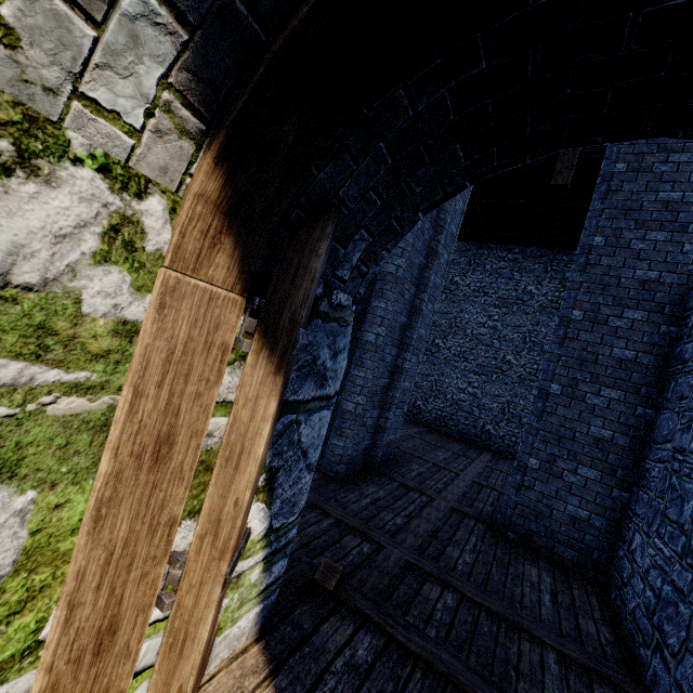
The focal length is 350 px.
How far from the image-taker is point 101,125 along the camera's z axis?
967mm

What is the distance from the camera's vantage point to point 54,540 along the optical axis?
1.15 meters

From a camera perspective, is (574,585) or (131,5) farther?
(574,585)

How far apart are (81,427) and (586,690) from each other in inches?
202

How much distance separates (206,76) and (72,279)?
2.46ft

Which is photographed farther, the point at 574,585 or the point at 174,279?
the point at 574,585

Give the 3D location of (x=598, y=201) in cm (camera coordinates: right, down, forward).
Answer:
(503, -289, 693)

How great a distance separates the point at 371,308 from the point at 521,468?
4367mm

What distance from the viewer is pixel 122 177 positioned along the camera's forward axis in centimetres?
105

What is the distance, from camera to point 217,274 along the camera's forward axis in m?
1.40

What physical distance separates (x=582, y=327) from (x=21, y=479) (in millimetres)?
7917

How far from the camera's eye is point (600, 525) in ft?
20.0

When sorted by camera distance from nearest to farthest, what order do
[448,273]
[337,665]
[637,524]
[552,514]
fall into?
1. [337,665]
2. [637,524]
3. [552,514]
4. [448,273]

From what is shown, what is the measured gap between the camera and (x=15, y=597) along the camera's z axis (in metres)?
1.09

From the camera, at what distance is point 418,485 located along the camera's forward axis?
8102 millimetres

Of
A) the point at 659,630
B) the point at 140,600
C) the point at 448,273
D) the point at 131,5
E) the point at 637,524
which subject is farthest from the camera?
the point at 448,273

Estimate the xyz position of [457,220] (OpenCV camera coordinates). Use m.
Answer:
(3.09, -3.52, 9.66)

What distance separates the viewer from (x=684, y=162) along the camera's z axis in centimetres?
630

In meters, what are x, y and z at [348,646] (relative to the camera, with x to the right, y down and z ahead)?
(0.01, 2.17, 2.50)

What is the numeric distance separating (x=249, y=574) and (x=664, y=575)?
16.2 feet

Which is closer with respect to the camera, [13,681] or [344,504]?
[13,681]

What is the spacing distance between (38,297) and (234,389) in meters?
0.84

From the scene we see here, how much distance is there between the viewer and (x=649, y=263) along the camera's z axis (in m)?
6.33
